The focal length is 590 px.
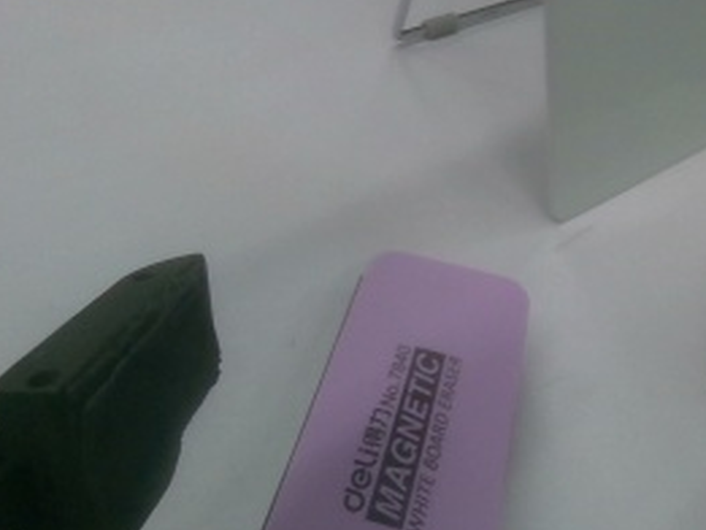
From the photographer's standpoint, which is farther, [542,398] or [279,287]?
[279,287]

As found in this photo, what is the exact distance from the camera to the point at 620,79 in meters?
0.209

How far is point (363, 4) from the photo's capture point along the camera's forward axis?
330mm

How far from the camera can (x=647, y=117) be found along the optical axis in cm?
22.6

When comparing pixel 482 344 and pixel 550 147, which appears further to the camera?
pixel 550 147

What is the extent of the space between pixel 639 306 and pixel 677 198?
2.54 inches

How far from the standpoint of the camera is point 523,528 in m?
0.160

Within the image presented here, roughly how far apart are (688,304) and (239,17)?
0.860ft

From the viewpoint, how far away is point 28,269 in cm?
21.6

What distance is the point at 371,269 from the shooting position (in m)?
0.179

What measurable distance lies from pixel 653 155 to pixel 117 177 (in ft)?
0.730

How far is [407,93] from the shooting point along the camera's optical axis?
11.04 inches

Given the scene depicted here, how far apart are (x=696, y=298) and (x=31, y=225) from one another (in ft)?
0.814

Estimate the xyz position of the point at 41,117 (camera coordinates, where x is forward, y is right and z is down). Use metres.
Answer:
(0.267, -0.135, -0.065)

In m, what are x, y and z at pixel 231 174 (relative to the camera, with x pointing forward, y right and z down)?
(0.246, -0.049, -0.037)

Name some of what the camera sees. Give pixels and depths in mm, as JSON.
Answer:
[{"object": "eraser", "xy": [404, 436], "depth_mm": 147}, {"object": "whiteboard", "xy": [685, 58], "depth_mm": 222}]

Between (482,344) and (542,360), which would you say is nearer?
(482,344)

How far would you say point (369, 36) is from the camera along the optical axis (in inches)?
12.18
